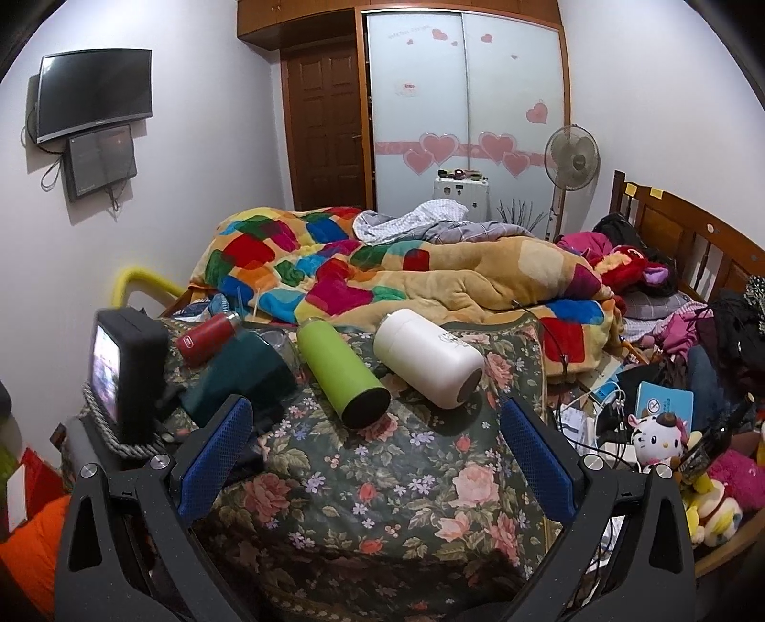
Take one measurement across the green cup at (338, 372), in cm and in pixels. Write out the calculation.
Real span ≈ 6.1 cm
Edges: (321, 388), (357, 356)
Span in pixels = √((357 − 321)² + (388 − 356)²) = 48 px
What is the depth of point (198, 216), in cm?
163.9
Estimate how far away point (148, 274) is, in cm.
120.4
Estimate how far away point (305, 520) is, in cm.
25.3
